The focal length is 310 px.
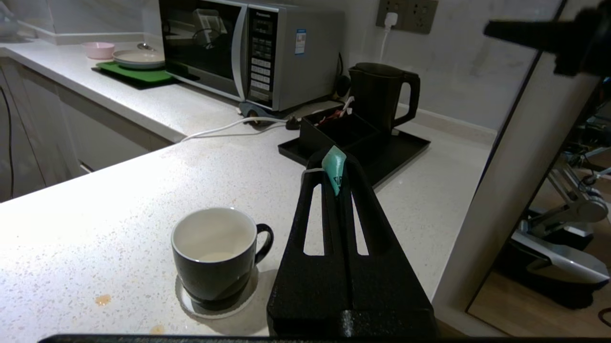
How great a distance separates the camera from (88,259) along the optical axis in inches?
16.08

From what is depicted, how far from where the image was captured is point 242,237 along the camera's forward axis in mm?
374

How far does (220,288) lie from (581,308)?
1.942 m

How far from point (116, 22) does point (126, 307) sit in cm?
163.9

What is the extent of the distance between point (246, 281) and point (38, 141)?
5.693 feet

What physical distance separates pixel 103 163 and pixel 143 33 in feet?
2.792

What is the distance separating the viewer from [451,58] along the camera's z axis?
0.906m

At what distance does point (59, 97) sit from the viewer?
1.177 m

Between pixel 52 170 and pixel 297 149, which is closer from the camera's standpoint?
pixel 297 149

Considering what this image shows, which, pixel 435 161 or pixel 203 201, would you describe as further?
pixel 435 161

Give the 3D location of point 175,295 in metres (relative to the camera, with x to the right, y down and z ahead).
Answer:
(-0.162, 0.147, 0.381)

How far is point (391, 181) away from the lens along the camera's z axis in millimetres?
675

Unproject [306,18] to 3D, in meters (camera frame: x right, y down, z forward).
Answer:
(-0.001, -0.419, 0.830)

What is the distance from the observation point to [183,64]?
100.1 centimetres

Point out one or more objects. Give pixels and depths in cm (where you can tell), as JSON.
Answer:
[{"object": "small green tag", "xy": [334, 168]}, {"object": "small white coaster", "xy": [217, 312], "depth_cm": 36.4}]

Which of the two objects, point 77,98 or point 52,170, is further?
point 52,170

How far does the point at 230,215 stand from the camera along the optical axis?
1.244ft

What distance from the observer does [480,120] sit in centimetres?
92.4
